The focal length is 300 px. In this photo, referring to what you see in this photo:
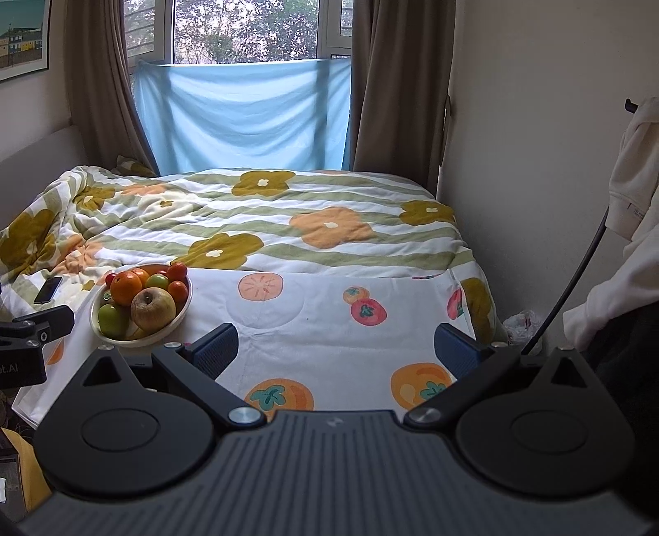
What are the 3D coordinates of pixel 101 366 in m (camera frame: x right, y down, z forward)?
(-0.065, 0.032, 0.063)

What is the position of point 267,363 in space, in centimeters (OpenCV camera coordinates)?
(-9.3, 15.5, 40.6)

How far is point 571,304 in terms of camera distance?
671mm

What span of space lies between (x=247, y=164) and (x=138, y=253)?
0.984 metres

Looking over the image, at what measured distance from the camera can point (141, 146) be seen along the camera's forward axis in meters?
1.538

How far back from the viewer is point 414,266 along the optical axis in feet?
2.970

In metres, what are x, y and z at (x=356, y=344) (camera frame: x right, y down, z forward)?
(0.035, 0.137, 0.444)

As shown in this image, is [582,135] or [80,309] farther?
[582,135]

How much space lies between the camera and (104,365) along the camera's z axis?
0.064 m

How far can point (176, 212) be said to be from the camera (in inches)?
44.33

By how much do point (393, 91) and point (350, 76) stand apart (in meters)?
0.251

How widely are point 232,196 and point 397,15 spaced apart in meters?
1.187

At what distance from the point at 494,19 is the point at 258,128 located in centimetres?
135.7

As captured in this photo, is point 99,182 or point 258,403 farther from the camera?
point 99,182

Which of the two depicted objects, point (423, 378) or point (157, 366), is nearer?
point (157, 366)

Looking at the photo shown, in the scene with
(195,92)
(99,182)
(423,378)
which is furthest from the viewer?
(195,92)

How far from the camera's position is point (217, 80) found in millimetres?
1446

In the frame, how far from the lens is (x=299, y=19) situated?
133.1 cm

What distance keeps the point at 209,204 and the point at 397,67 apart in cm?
110.1

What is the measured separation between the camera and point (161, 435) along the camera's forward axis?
4.2cm

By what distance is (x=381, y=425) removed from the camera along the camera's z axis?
5.1 centimetres

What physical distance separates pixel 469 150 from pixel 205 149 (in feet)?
4.755

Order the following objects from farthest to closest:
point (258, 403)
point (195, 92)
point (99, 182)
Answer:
point (195, 92) → point (99, 182) → point (258, 403)
